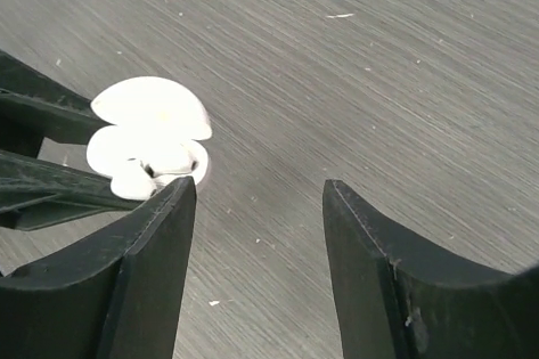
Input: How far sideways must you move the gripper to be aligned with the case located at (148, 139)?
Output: Left: 43 mm.
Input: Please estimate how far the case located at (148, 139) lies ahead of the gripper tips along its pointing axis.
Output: Approximately 28 mm.
